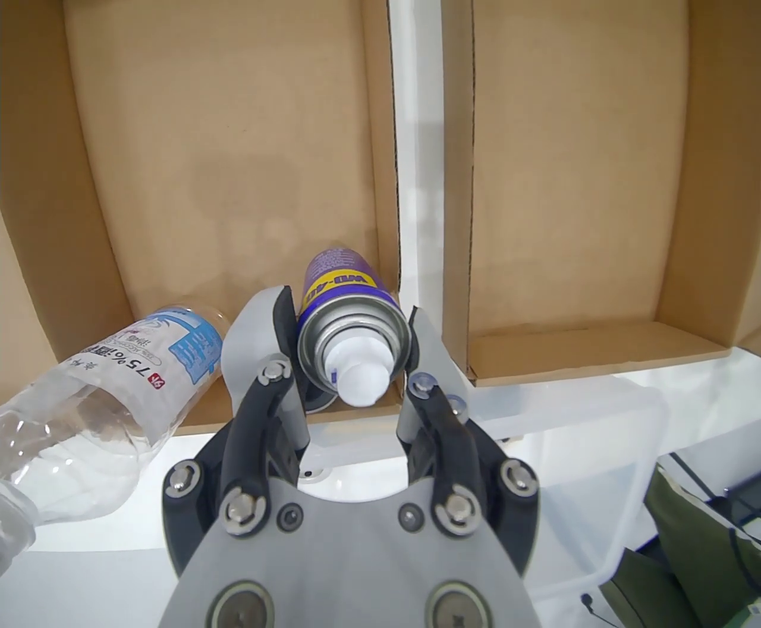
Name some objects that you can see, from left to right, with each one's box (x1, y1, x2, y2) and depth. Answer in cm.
1. cardboard box: [0, 0, 400, 360]; 19.0 cm
2. clear plastic bottle: [0, 304, 229, 574]; 10.0 cm
3. clear plastic container: [301, 376, 668, 601]; 23.0 cm

